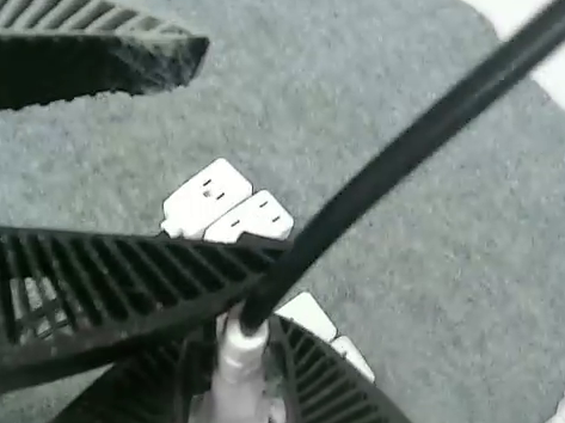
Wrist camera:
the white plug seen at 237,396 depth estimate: 11 centimetres
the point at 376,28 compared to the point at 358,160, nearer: the point at 358,160
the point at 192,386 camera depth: 11 centimetres
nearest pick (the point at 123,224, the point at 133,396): the point at 133,396
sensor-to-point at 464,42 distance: 46 centimetres
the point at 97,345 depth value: 9 centimetres
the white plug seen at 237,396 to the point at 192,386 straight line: 1 centimetre
